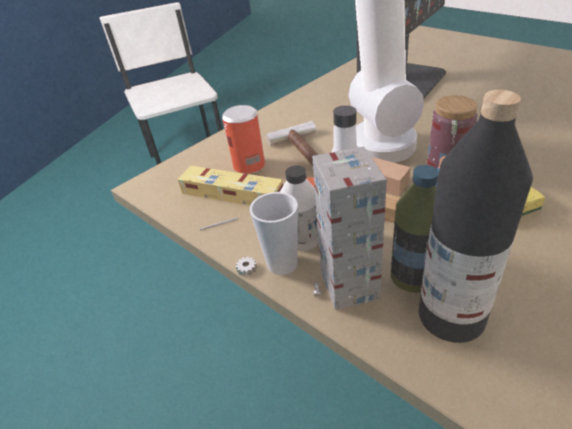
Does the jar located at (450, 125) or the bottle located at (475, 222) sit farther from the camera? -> jar
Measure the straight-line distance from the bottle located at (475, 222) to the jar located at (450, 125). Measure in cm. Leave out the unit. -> 36.1
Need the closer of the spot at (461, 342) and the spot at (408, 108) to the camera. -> spot at (461, 342)
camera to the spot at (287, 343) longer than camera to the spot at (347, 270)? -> yes
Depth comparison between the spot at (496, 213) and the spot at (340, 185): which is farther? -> spot at (340, 185)
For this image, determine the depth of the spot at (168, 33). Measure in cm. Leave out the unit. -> 247.6
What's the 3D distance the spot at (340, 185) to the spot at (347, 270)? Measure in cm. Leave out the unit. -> 13.2
